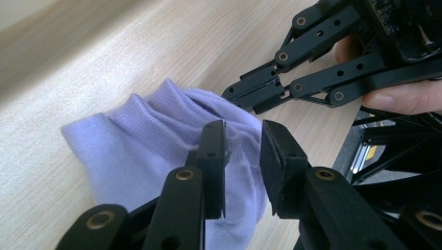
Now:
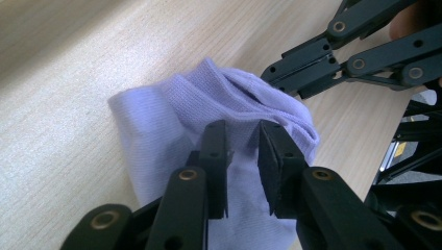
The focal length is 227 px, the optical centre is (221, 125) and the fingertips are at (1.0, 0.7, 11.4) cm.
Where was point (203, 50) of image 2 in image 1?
[174, 72]
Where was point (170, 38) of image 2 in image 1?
[144, 61]
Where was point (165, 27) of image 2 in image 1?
[139, 52]
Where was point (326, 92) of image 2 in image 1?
[282, 107]
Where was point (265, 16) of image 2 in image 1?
[229, 41]
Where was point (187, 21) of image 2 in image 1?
[159, 47]
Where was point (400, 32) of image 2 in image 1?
[342, 58]
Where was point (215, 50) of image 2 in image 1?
[184, 71]
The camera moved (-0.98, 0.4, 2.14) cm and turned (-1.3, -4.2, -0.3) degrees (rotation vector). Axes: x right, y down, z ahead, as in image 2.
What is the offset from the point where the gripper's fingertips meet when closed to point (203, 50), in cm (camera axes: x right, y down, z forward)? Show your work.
Same point in image 1: (174, 72)
Lens distortion: small
With the camera's turn undone = (174, 72) rotated by (1.3, 4.2, 0.3) degrees = (191, 67)
Parallax in y = 67 - 50 = 17 px
Pixels from centre = 67 - 125 = -58 px
Depth = (focal length * move down - pixels from centre * move ahead) / parallax = (227 * 0.4 - (-58) * 2.14) / 17 = (90.8 - (-124.12)) / 17 = 214.92 / 17 = 12.6 cm
Right of the camera = (x - centre x) * depth / focal length = (203 - 221) * 12.6 / 227 = -1.0 cm
Down from the camera = (y - centre y) * depth / focal length = (50 - 125) * 12.6 / 227 = -4.2 cm
From the fingertips = (right, down, depth) - fingertips = (-1.0, -4.2, 12.6) - (1.0, 0.7, 11.4) = (-2.0, -4.9, 1.2) cm
Is that point where the fingertips would close? no
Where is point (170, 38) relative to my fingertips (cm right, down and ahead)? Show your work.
Same point in image 1: (144, 61)
Lens distortion: small
With the camera's turn undone = (144, 61) rotated by (1.3, 4.2, 0.3) degrees = (162, 57)
Parallax in y = 57 - 38 = 19 px
Pixels from centre = 57 - 125 = -68 px
Depth = (focal length * move down - pixels from centre * move ahead) / parallax = (227 * 0.4 - (-68) * 2.14) / 19 = (90.8 - (-145.52)) / 19 = 236.32 / 19 = 12.4 cm
Right of the camera = (x - centre x) * depth / focal length = (170 - 221) * 12.4 / 227 = -2.8 cm
Down from the camera = (y - centre y) * depth / focal length = (38 - 125) * 12.4 / 227 = -4.8 cm
From the fingertips = (right, down, depth) - fingertips = (-2.8, -4.8, 12.4) - (1.0, 0.7, 11.4) = (-3.8, -5.5, 1.0) cm
Is that point where the fingertips would close? no
